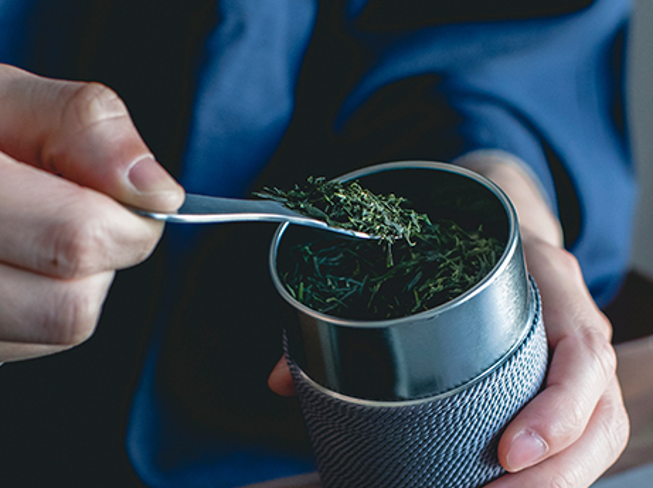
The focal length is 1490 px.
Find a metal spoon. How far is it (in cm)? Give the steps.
Location: (242, 214)
Opposite edges: (135, 208), (370, 234)
Size in the image = sqrt((370 - 135)^2 + (234 - 208)^2) = 236 px
Physical size: about 7.1 cm
Distance from the camera = focal length * physical size / size in the image = 1490 * 7.1 / 236 = 44.8 cm
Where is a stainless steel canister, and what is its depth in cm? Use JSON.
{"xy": [418, 371], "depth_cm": 46.1}
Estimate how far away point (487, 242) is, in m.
0.506
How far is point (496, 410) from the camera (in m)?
0.495
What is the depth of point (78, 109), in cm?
44.2
